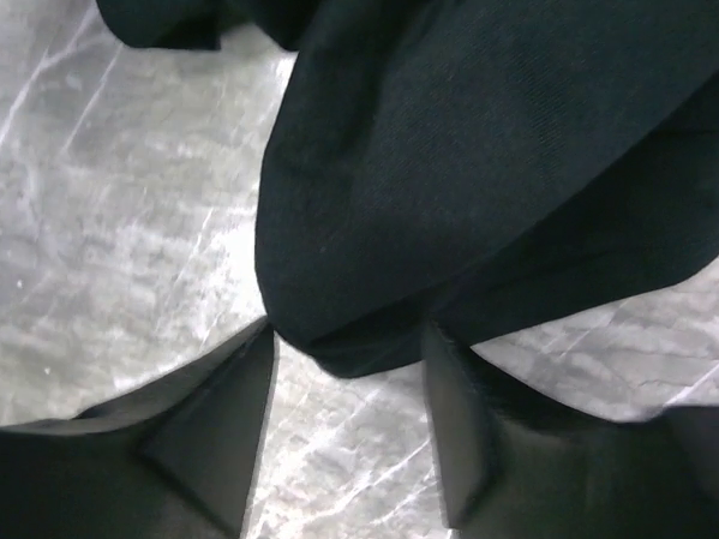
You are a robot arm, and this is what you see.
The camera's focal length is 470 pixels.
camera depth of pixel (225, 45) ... 19cm
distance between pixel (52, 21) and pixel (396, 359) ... 21cm
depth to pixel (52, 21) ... 20cm
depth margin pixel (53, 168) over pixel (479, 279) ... 4cm
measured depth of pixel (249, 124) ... 19cm
